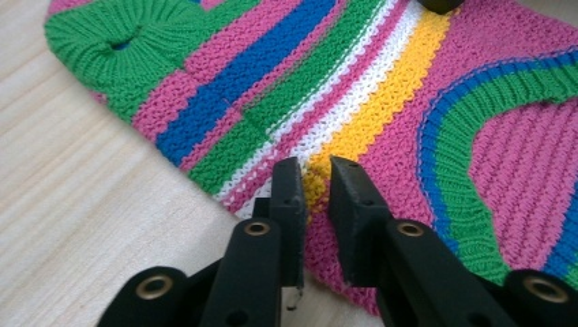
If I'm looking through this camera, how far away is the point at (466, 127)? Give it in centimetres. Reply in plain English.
From the viewpoint of this photo, the point at (466, 127) is 11.1 centimetres away.
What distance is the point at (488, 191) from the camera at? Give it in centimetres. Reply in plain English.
The distance between the lens and the point at (488, 191) is 10.2 centimetres.
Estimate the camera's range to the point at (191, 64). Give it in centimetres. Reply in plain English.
Relative to the camera, the point at (191, 64) sits at a depth of 11.2 centimetres.
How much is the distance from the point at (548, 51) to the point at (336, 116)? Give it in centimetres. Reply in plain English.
The 3D distance between the point at (548, 51) and the point at (336, 116) comes to 10.2 centimetres.
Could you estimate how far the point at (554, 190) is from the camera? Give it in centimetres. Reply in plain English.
From the viewpoint of this photo, the point at (554, 190) is 10.3 centimetres away.
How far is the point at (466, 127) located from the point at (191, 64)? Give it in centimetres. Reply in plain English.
The real-world distance between the point at (466, 127) and the point at (191, 64) is approximately 10.6 centimetres.
